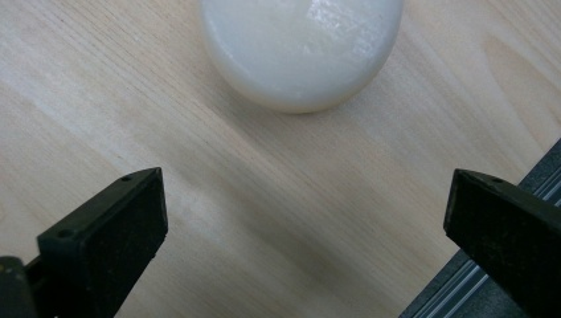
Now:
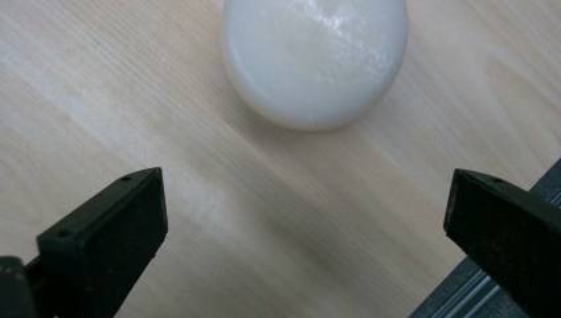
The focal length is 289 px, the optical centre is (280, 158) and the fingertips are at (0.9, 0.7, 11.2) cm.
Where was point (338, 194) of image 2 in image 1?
[329, 182]
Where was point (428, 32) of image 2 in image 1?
[422, 7]
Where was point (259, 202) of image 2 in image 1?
[247, 193]
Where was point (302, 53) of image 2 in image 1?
[287, 23]
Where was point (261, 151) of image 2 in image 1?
[246, 137]
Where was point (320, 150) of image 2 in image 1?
[310, 135]
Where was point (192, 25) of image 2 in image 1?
[167, 1]
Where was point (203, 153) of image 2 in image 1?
[183, 140]
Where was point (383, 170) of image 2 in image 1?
[376, 155]
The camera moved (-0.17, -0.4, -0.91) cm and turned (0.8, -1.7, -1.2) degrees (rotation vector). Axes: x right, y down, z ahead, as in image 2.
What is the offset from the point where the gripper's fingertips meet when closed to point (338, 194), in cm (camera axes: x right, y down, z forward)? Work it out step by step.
In image 1: (329, 182)
Lens distortion: small
With the camera's turn undone = (329, 182) rotated by (-0.8, 1.7, 1.2) degrees = (337, 187)
Disparity in y = 187 - 194 = -7 px, too small to triangulate
Estimated depth ≈ 13.4 cm
Right of the camera = (x - centre x) · depth / focal length = (338 - 280) · 13.4 / 289 = 2.7 cm
Down from the camera = (y - centre y) · depth / focal length = (194 - 158) · 13.4 / 289 = 1.7 cm
From the fingertips = (right, down, depth) - fingertips = (2.7, 1.7, 13.4) - (0.9, 0.7, 11.2) = (1.8, 1.0, 2.2) cm
If I closed now, would that point be between the fingertips? no
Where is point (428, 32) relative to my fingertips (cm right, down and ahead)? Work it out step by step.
In image 1: (422, 7)
Lens distortion: small
With the camera's turn undone = (422, 7) rotated by (-0.8, 1.7, 1.2) degrees = (435, 13)
Disparity in y = 13 - 32 = -19 px
Pixels from centre = 13 - 158 = -145 px
Depth = (focal length · move down - pixels from centre · move ahead) / disparity = (289 · (-0.4) - (-145) · (-0.91)) / (-19) = (-115.6 - 131.95) / (-19) = -247.55 / (-19) = 13.0 cm
Right of the camera = (x - centre x) · depth / focal length = (428 - 280) · 13.0 / 289 = 6.7 cm
Down from the camera = (y - centre y) · depth / focal length = (32 - 158) · 13.0 / 289 = -5.7 cm
From the fingertips = (right, down, depth) - fingertips = (6.7, -5.7, 13.0) - (0.9, 0.7, 11.2) = (5.8, -6.4, 1.8) cm
If I closed now, would that point be between the fingertips? no
